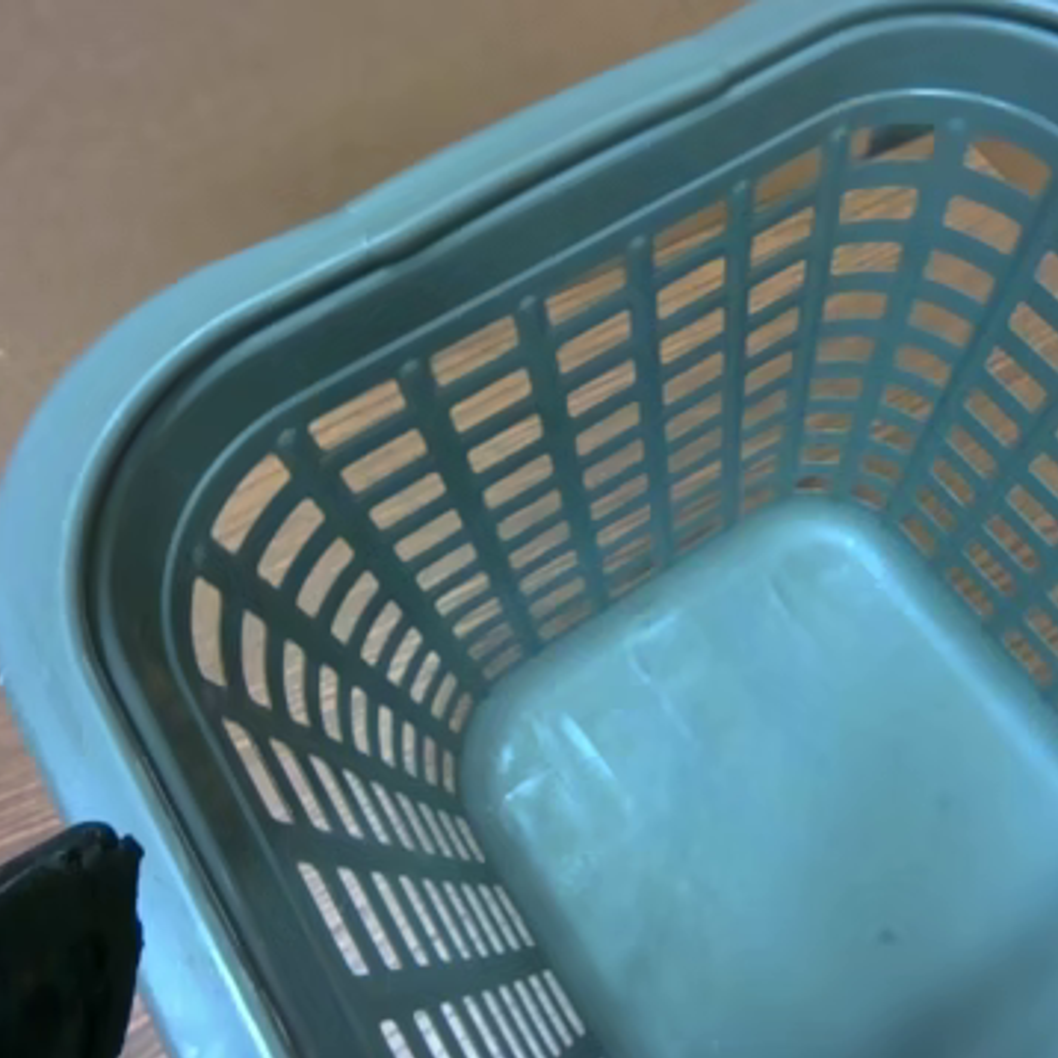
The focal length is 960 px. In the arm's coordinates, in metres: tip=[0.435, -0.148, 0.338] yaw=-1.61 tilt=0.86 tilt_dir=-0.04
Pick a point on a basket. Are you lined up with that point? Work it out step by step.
Basket: pixel (772, 772)
Going straight down, the gripper lands at: (646, 943)
Gap right in the picture ≈ 0.053 m
Gap up in the picture ≈ 0.067 m
Picture right, in the arm's axes = (cos(yaw), sin(yaw)) = (cos(-1.61), sin(-1.61)) = (-0.039, -0.999)
Picture up, in the arm's axes = (-sin(yaw), cos(yaw)) = (0.999, -0.039)
Move = gap right × picture right + gap up × picture up = 0.053 × (-0.039, -0.999) + 0.067 × (0.999, -0.039) = (0.065, -0.056) m
Goal = tip + move = (0.435, -0.148) + (0.065, -0.056) = (0.500, -0.204) m
Distance to move = √(0.065² + (-0.056)²) = 0.086 m
Lined up (within 0.02 m)? 0.086 ≥ 0.02, so no
